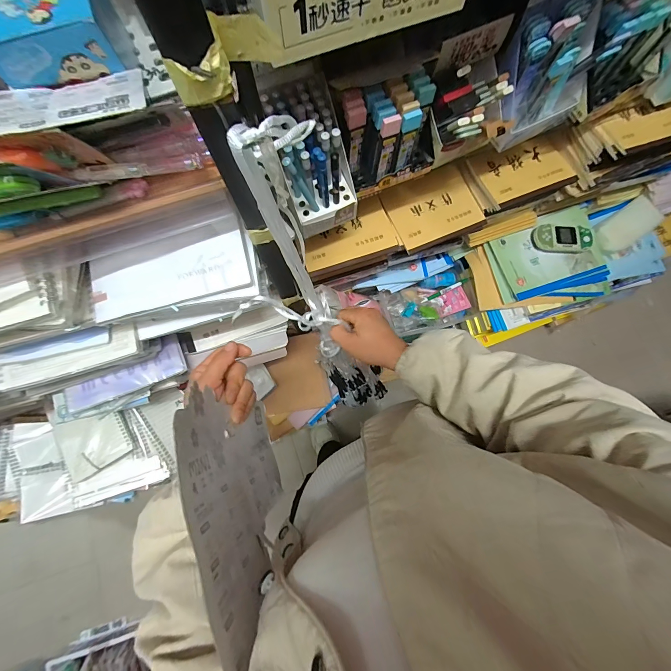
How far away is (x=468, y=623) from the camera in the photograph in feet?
0.52

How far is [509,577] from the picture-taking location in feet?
0.56

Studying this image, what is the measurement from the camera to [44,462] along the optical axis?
2.408ft

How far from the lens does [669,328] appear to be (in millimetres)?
1324

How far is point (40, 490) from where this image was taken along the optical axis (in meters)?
0.72

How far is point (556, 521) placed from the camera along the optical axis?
7.04 inches

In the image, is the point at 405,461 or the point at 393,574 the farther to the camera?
the point at 405,461

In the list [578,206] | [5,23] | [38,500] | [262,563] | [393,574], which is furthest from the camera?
[578,206]

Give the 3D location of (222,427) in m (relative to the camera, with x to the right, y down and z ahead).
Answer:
(-0.117, 0.095, 0.339)

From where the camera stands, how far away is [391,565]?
19.9 cm

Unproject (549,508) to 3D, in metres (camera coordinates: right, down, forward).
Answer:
(0.121, 0.098, 0.186)

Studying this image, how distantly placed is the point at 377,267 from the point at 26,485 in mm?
884

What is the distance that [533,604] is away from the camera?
157 mm

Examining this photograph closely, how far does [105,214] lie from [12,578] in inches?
60.19

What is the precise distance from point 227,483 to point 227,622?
0.10 meters

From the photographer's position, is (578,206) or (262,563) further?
(578,206)

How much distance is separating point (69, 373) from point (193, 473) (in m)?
0.30

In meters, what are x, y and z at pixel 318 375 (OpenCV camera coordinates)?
(-0.042, 0.098, 0.815)

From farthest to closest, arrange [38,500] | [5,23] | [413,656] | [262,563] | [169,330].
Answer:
[38,500] > [169,330] > [262,563] > [5,23] > [413,656]

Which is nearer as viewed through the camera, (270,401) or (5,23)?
(5,23)

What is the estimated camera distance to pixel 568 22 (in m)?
0.41

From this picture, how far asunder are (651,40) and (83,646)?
2.01 metres

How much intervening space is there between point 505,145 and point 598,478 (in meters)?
0.54
